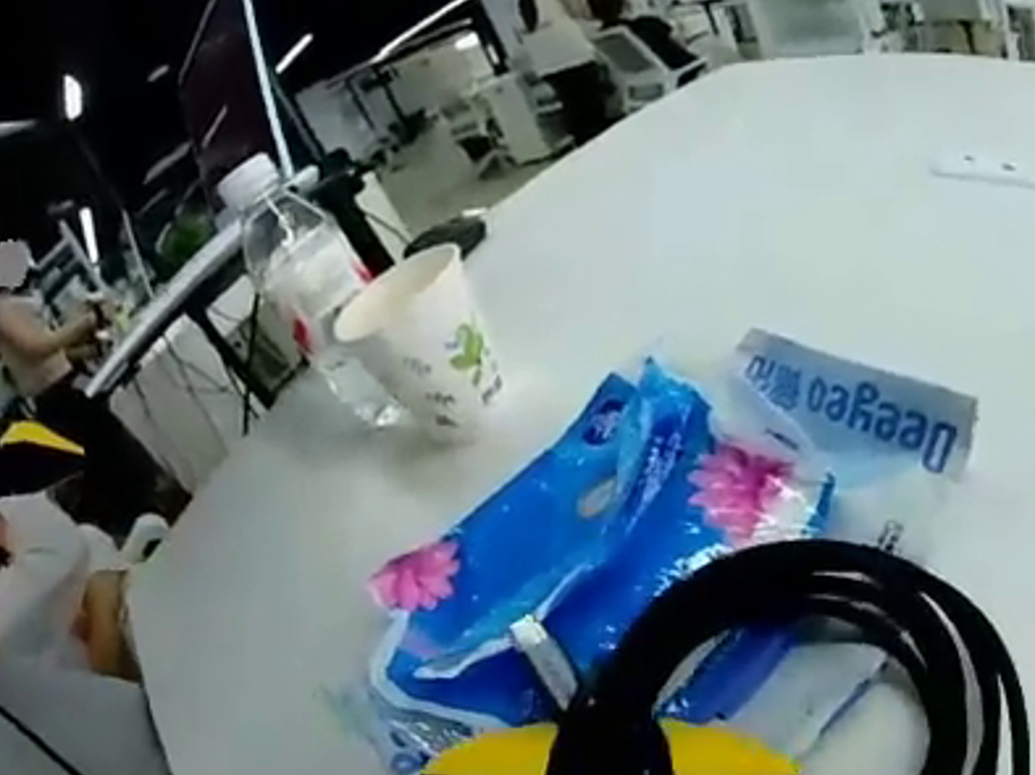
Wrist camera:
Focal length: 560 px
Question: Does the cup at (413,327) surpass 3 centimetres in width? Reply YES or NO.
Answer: YES.

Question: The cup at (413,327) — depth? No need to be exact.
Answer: 9 inches, roughly.

